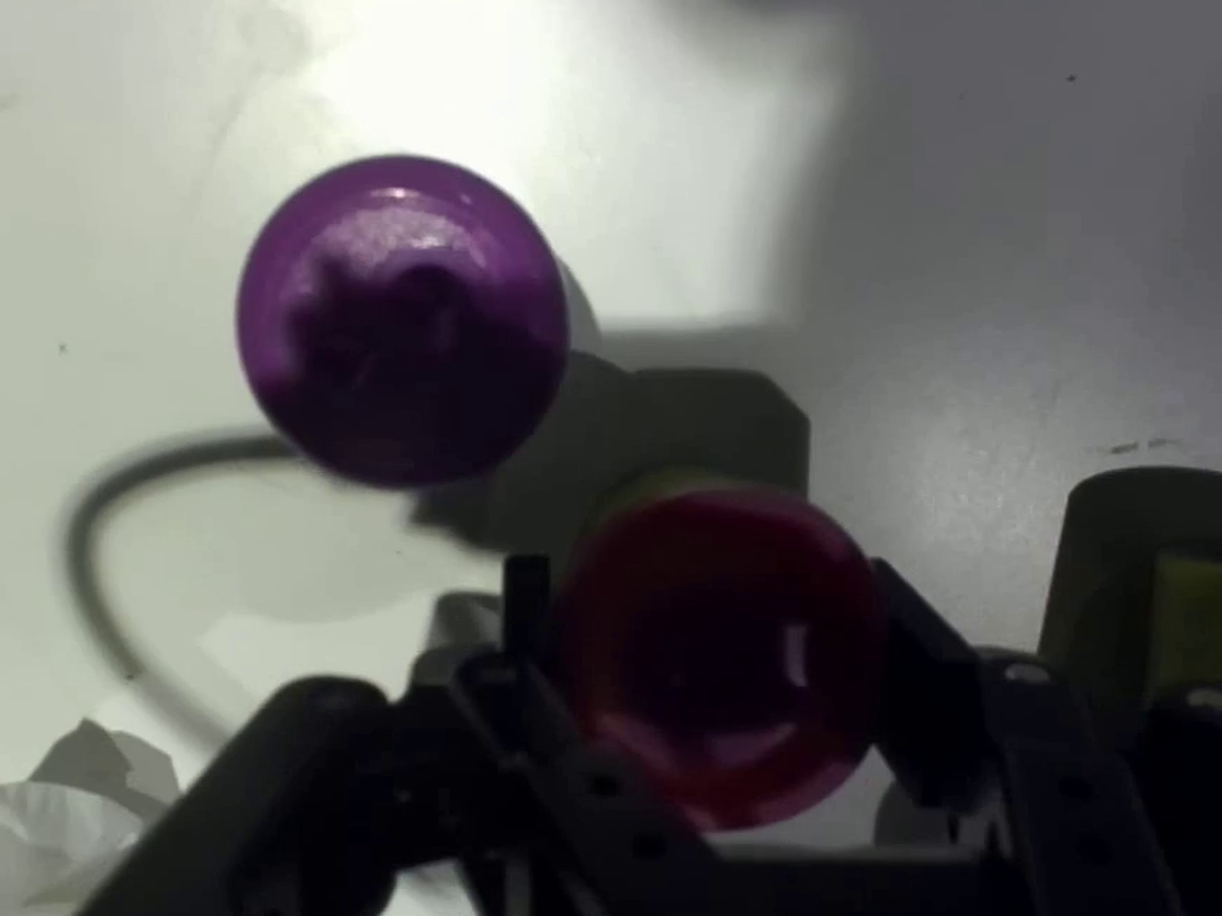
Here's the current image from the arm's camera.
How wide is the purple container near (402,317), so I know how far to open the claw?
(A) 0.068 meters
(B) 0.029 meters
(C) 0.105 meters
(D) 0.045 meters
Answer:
(D)
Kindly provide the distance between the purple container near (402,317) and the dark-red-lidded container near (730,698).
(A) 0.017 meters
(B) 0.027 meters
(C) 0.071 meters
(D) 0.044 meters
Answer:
(C)
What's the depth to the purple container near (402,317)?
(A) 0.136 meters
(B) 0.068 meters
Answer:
(A)
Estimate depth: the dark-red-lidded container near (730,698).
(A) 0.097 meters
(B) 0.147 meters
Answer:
(B)
